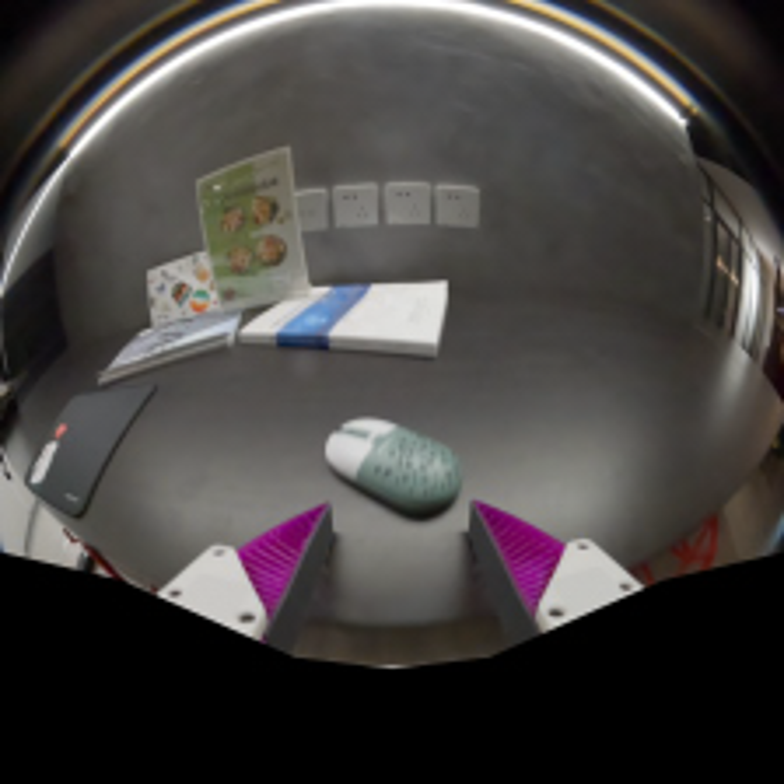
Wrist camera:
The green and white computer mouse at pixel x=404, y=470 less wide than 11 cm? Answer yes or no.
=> yes
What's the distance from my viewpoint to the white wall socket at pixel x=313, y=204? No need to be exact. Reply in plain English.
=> Roughly 52 cm.
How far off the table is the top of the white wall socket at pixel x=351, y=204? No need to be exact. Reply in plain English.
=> Its top is 24 cm up.
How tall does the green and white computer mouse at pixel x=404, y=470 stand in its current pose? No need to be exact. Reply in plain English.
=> It stands 3 cm high.
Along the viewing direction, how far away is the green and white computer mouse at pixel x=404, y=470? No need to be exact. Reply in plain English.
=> The camera is 20 cm from the green and white computer mouse at pixel x=404, y=470.
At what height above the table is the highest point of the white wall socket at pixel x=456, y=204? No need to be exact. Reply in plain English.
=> It reaches 23 cm.
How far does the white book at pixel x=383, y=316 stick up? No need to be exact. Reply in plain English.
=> It stands 3 cm high.
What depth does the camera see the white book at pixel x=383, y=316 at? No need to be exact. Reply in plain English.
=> Depth: 44 cm.
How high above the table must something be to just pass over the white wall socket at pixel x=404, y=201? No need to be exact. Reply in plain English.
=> Its top is 23 cm up.
